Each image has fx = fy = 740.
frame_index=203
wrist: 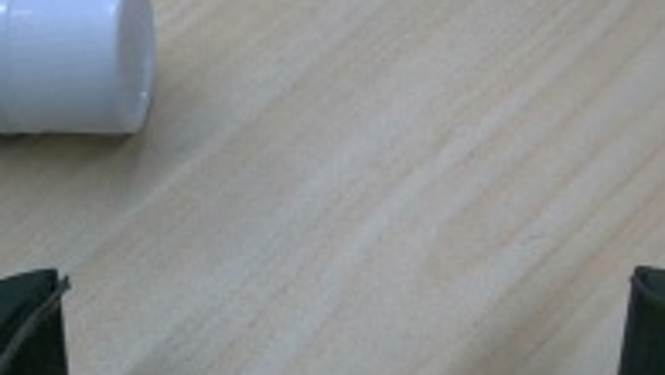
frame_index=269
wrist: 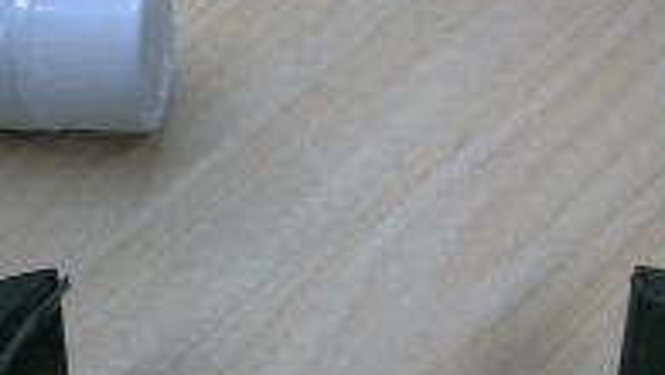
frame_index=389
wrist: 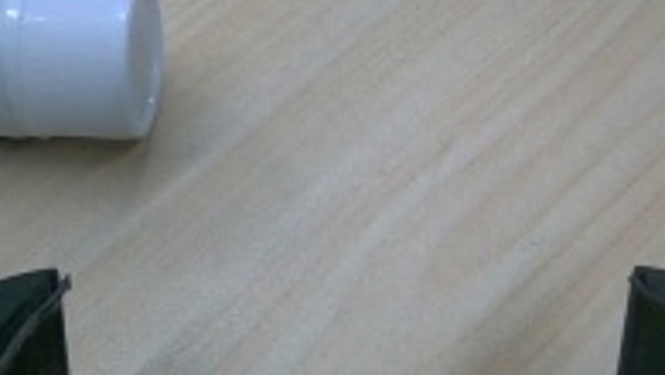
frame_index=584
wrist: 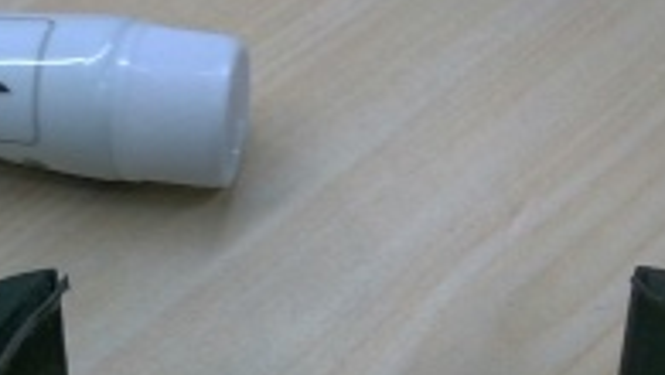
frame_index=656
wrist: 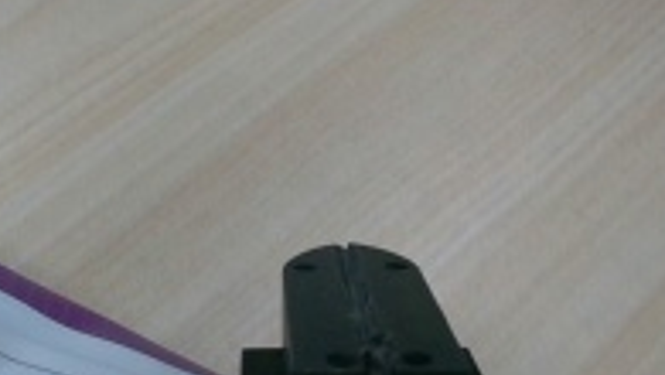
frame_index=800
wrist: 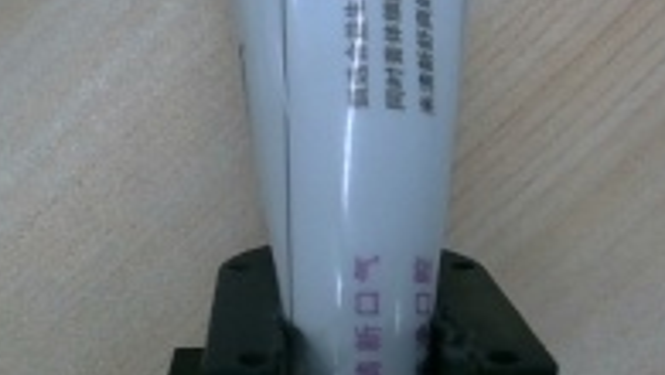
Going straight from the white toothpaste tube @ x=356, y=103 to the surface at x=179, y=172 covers 3.9 centimeters.
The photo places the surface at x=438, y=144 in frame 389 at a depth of 13.6 centimeters.
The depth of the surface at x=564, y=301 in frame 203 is 12.0 centimeters.
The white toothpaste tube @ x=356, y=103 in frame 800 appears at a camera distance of 8.0 centimeters.
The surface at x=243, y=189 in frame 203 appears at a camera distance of 12.8 centimeters.
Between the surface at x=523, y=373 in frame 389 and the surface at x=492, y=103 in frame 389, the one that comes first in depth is the surface at x=523, y=373 in frame 389.
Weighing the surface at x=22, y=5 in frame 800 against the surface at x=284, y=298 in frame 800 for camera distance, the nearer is the surface at x=284, y=298 in frame 800.
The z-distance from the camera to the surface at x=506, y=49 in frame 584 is 16.5 centimeters.
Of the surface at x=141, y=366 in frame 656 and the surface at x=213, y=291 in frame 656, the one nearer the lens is the surface at x=141, y=366 in frame 656.
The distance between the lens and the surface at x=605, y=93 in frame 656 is 16.2 centimeters.
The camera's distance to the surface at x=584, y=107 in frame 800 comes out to 11.4 centimeters.
